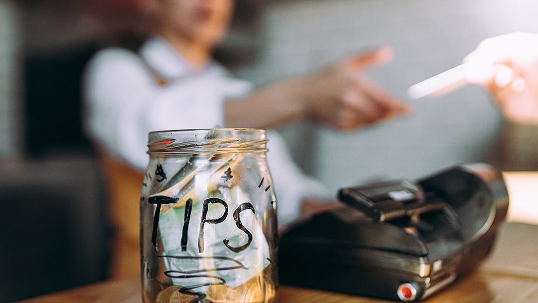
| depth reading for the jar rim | 19.2 in. |
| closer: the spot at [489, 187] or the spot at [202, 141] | The spot at [202, 141]. |
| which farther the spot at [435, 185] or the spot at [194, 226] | The spot at [435, 185]. |
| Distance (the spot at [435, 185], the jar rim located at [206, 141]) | 10.0 in. |
